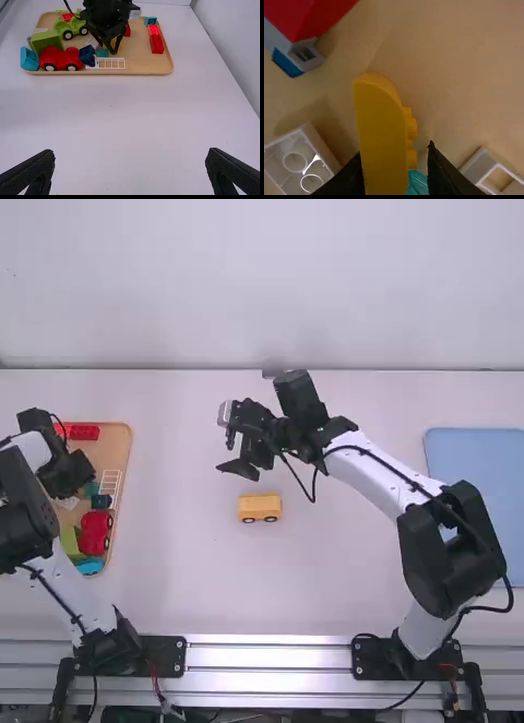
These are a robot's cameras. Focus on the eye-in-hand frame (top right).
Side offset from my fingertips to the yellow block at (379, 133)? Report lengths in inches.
left: 0.3 in
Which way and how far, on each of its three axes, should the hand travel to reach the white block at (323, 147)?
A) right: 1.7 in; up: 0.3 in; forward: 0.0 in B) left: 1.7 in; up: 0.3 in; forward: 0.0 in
B
